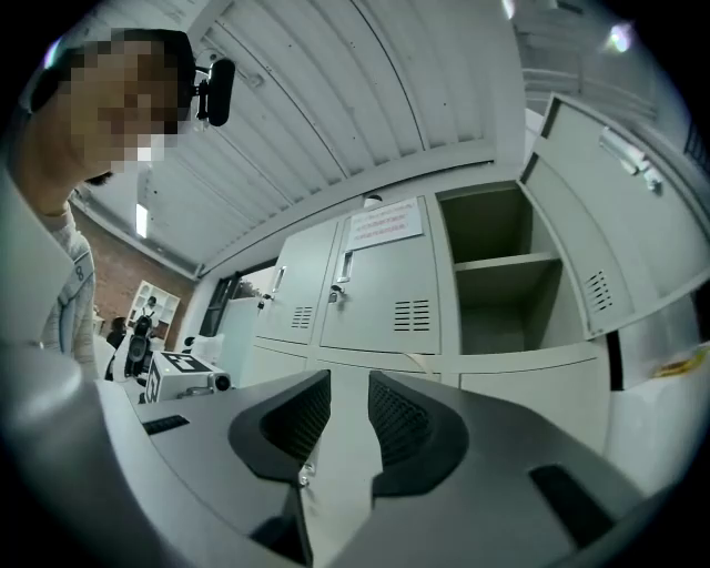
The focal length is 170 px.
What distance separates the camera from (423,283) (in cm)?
32.5

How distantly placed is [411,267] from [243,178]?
79.73 inches

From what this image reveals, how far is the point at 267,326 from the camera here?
1.684 feet

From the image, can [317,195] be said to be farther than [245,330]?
No

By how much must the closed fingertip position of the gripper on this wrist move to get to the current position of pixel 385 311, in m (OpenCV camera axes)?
(0.079, -0.006, 0.235)

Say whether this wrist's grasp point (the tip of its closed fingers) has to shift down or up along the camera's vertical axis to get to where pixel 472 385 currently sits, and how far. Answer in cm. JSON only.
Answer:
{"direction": "down", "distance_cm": 9.9}

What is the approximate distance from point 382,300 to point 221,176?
87.24 inches

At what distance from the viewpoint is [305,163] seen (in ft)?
4.301

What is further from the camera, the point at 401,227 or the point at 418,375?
the point at 401,227

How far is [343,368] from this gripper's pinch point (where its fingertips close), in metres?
0.248

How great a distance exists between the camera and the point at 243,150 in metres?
1.143

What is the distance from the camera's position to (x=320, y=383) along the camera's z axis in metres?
0.095

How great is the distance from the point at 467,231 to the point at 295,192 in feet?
5.659

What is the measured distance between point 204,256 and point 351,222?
422.6cm

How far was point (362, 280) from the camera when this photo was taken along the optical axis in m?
0.407

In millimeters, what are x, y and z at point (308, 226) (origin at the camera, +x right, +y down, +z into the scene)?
(-448, -668, 1715)

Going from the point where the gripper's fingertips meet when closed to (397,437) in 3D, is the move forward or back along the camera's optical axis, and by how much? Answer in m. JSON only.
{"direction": "back", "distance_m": 0.039}

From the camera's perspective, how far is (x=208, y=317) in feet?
9.606

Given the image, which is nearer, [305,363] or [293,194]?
[305,363]

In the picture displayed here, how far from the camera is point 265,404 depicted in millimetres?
59

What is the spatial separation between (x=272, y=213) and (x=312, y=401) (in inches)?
91.10

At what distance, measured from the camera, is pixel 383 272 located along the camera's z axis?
0.386 metres

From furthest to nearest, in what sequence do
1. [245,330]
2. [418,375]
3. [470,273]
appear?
[245,330] > [470,273] > [418,375]

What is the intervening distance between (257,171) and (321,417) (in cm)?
202.9

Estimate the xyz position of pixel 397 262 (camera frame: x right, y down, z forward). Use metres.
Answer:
(0.109, -0.061, 0.378)

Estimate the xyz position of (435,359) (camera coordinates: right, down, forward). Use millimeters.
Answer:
(144, 121, 255)

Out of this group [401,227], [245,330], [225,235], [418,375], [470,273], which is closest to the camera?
[418,375]
